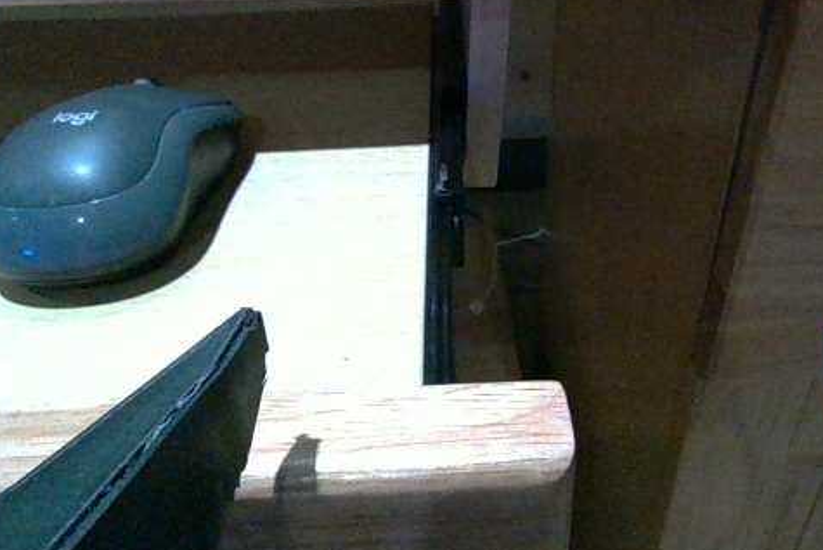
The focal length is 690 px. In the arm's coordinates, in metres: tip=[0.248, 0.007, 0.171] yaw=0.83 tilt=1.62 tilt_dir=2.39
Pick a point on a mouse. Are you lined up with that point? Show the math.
Mouse: pixel (92, 189)
Where the gripper would land if lowered straight down: (536, 475)
Error right in the picture ≈ -0.106 m
Error up in the picture ≈ 0.071 m
Picture right, in the arm's axes = (cos(yaw), sin(yaw)) = (cos(0.83), sin(0.83)) = (0.675, 0.738)
Picture up, in the arm's axes = (-sin(yaw), cos(yaw)) = (-0.738, 0.675)
Move = error right · picture right + error up · picture up = -0.106 · (0.675, 0.738) + 0.071 · (-0.738, 0.675) = (-0.124, -0.030) m
New position = tip + move = (0.248, 0.007) + (-0.124, -0.030) = (0.124, -0.023) m
Length of the move = √((-0.124)² + (-0.030)²) = 0.128 m
Lined up (within 0.02 m)? 0.128 ≥ 0.02, so no
